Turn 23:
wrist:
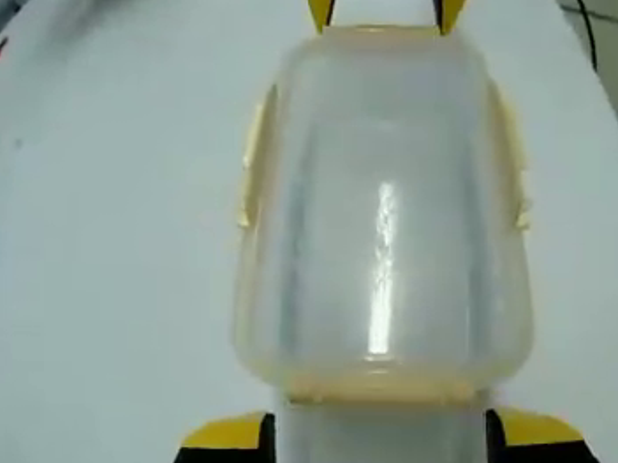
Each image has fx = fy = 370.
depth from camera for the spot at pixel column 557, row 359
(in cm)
about 16.2 cm

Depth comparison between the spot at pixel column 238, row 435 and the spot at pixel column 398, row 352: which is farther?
the spot at pixel column 398, row 352

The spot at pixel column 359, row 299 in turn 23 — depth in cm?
about 19.4 cm

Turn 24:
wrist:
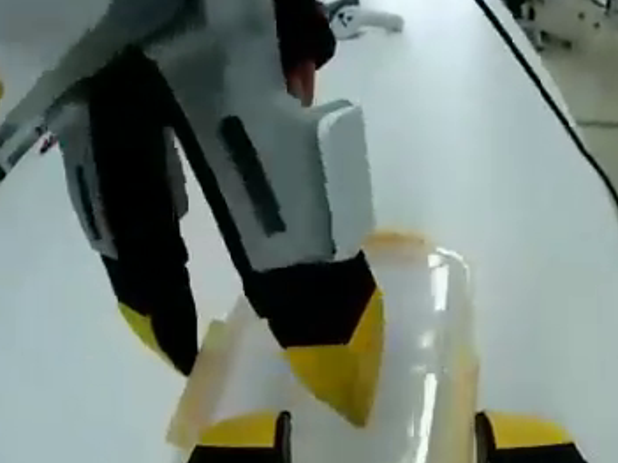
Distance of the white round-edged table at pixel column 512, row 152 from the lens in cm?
about 30.6 cm

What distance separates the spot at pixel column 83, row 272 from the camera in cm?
about 35.0 cm

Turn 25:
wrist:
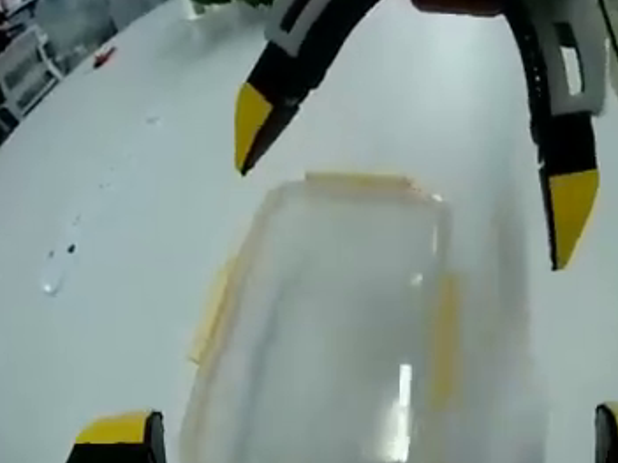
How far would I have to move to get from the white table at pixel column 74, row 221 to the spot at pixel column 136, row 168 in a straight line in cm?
about 9.7 cm

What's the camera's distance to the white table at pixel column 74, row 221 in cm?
about 37.4 cm

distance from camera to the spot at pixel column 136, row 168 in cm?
about 40.2 cm

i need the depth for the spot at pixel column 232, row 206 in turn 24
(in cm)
about 8.1 cm

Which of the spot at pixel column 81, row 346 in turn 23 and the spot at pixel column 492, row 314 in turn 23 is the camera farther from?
the spot at pixel column 81, row 346 in turn 23

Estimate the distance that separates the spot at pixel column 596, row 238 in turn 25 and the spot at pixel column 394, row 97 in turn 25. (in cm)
about 25.3 cm

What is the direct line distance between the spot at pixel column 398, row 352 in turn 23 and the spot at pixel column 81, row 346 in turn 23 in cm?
about 21.2 cm

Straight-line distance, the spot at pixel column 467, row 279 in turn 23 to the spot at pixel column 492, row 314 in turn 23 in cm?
about 2.4 cm

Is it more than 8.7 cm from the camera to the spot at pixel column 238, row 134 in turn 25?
yes

